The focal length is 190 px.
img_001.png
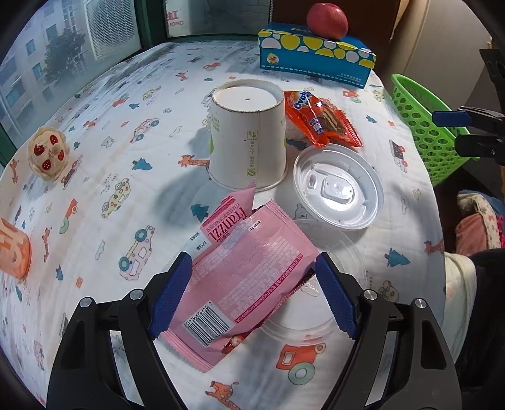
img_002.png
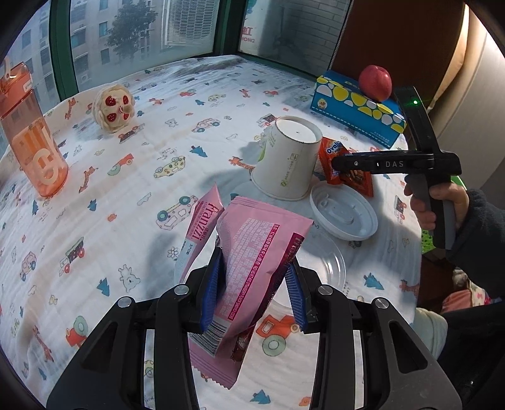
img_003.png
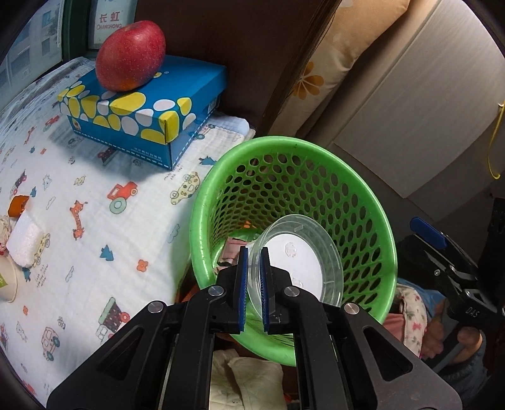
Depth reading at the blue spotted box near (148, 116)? about 0.150 m
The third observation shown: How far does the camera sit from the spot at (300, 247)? about 0.149 m
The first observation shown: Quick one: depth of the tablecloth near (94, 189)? about 0.176 m
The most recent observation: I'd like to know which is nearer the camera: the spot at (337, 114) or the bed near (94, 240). the bed near (94, 240)
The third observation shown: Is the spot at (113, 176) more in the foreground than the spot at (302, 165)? yes
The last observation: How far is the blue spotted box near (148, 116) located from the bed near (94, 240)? about 0.142 m
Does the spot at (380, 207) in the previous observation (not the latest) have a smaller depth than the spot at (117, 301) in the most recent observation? no
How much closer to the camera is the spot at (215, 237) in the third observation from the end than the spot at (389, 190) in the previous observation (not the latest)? 0.154 m
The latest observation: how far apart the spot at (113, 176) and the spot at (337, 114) about 0.627 m
